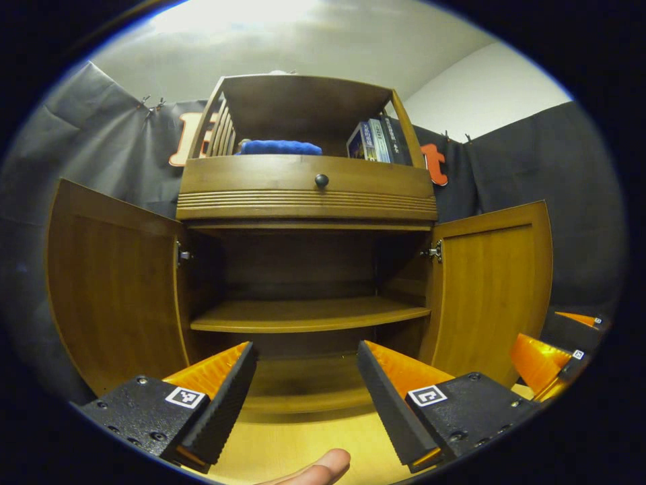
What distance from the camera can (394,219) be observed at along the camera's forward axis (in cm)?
41.2

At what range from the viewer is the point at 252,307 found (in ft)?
1.773

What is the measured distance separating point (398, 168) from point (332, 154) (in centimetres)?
42.1

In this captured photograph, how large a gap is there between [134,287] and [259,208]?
0.249 m

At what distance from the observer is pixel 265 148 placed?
39.9 cm

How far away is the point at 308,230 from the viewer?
0.409 metres

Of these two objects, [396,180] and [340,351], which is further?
[340,351]

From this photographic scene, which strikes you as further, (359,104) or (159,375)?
(359,104)

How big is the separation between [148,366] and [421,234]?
60.6 centimetres

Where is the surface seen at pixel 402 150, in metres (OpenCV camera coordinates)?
(0.239, -0.305, 0.550)

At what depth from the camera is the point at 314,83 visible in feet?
1.683

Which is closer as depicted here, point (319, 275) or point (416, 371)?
point (416, 371)

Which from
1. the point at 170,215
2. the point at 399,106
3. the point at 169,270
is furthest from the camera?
the point at 170,215

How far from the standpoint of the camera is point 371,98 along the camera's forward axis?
0.573 m

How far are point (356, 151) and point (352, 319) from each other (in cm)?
58.1

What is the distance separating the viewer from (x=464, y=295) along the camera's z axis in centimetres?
33.1

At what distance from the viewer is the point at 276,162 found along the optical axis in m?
0.384

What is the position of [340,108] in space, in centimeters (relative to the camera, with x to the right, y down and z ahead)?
(7.5, -54.8, 63.4)

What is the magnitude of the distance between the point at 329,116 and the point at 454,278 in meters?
0.728

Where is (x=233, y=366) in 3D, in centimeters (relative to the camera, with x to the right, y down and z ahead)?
(-5.0, 8.2, 9.8)

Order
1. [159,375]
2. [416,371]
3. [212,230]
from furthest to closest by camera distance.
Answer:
[212,230]
[159,375]
[416,371]

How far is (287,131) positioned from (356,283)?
2.388ft

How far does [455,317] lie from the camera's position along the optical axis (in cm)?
34.6
